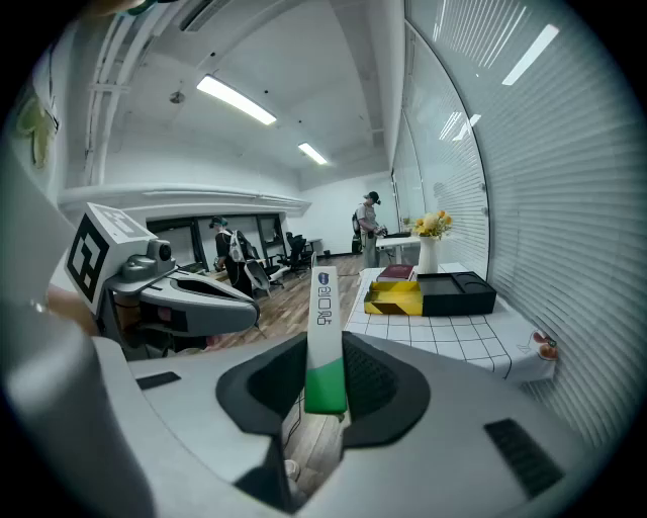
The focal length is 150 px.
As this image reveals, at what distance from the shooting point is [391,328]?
437mm

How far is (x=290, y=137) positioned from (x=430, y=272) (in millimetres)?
3879

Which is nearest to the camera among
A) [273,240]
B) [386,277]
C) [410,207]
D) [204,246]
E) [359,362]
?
[359,362]

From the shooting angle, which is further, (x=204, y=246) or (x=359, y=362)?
(x=204, y=246)

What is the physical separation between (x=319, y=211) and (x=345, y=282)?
2842mm

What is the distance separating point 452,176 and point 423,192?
756mm

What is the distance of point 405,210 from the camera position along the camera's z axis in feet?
8.661

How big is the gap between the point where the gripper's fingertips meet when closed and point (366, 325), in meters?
0.434

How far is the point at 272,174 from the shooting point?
3740 millimetres

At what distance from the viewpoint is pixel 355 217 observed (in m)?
2.754

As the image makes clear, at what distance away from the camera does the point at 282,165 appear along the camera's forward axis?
162.90 inches

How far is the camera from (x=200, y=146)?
1884 mm

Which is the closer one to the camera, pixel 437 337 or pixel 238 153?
pixel 437 337

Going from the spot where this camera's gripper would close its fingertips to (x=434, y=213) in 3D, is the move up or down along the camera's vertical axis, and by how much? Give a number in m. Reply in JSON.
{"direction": "up", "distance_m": 0.240}

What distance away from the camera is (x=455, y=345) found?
11.65 inches

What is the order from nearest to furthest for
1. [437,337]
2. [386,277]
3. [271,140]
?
[437,337]
[386,277]
[271,140]

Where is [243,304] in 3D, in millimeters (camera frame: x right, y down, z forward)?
(-78, 43, 132)

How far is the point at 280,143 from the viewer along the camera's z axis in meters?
3.047

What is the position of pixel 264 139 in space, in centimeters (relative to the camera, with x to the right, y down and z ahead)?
(-133.7, -261.2, 272.1)

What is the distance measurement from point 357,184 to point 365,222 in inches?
94.12

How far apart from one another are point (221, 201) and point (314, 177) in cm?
323.1

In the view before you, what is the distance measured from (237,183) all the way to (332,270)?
3538mm

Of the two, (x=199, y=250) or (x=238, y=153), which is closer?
(x=199, y=250)

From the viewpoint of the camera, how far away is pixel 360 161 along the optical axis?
408.9cm

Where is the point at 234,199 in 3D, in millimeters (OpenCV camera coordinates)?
(-1776, -1142, 2613)

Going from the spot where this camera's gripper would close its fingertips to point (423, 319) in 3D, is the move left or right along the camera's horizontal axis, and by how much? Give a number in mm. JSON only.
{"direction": "right", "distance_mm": 328}

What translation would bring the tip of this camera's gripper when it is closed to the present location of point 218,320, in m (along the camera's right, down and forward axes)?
(-0.083, -0.001, 0.002)
